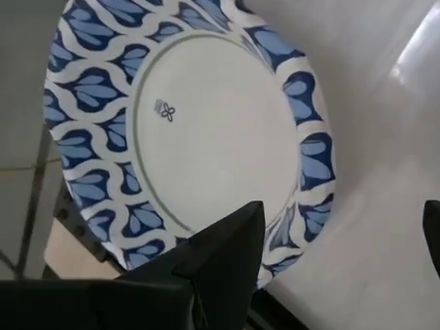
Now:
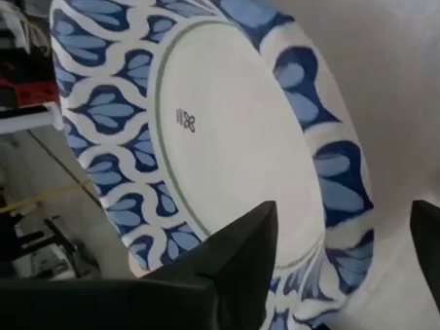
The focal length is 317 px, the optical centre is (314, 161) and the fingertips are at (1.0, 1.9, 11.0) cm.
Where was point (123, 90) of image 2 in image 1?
[112, 75]
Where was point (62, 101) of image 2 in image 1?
[49, 75]
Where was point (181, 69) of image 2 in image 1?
[172, 67]
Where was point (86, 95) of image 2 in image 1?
[76, 74]
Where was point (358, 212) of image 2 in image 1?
[326, 180]
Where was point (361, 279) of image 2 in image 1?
[320, 229]
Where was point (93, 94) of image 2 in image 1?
[84, 74]
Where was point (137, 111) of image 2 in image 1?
[120, 96]
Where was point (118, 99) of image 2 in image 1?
[105, 82]
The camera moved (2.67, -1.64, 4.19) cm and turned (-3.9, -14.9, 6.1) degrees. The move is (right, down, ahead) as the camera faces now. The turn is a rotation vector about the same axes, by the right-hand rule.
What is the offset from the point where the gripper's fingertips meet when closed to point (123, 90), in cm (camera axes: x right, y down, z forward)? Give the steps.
Match in image 1: (112, 75)
Lens distortion: small
Without the rotation = (112, 75) rotated by (3.9, 14.9, -6.1) degrees = (203, 79)
Shift in x = 203 - 123 = 80 px
Pixels from centre = 203 - 314 = -111 px
Depth = (focal length × move right - pixels from centre × move ahead) / shift = (317 × 2.67 - (-111) × 4.19) / 80 = (846.39 - (-465.09)) / 80 = 1311.48 / 80 = 16.4 cm
Right of the camera ≈ -10.0 cm
Down from the camera ≈ -3.8 cm
From the fingertips = (right, down, depth) - fingertips = (-10.0, -3.8, 16.4) - (1.0, 1.9, 11.0) = (-11.0, -5.7, 5.4) cm
Would the fingertips close on that exact spot? no
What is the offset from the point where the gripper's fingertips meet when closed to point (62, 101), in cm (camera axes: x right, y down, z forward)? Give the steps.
Match in image 1: (49, 75)
Lens distortion: small
Without the rotation = (49, 75) rotated by (3.9, 14.9, -6.1) degrees = (156, 88)
Shift in x = 156 - 62 = 94 px
Pixels from centre = 156 - 314 = -158 px
Depth = (focal length × move right - pixels from centre × move ahead) / shift = (317 × 2.67 - (-158) × 4.19) / 94 = (846.39 - (-662.02)) / 94 = 1508.41 / 94 = 16.0 cm
Right of the camera ≈ -12.9 cm
Down from the camera ≈ -3.1 cm
From the fingertips = (right, down, depth) - fingertips = (-12.9, -3.1, 16.0) - (1.0, 1.9, 11.0) = (-13.9, -5.0, 5.0) cm
Would the fingertips close on that exact spot? no
